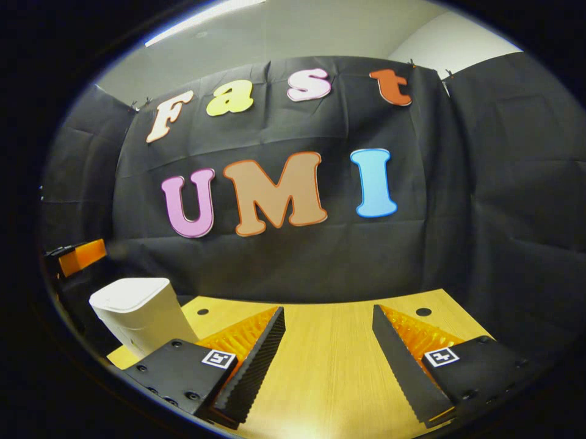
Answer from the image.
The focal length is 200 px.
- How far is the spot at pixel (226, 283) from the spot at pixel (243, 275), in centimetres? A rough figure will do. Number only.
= 10
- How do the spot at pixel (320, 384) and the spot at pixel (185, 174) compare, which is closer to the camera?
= spot at pixel (320, 384)
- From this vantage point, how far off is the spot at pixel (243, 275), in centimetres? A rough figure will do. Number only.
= 73
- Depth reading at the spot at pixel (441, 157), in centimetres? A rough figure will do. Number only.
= 61
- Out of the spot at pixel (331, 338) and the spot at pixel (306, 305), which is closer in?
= spot at pixel (331, 338)
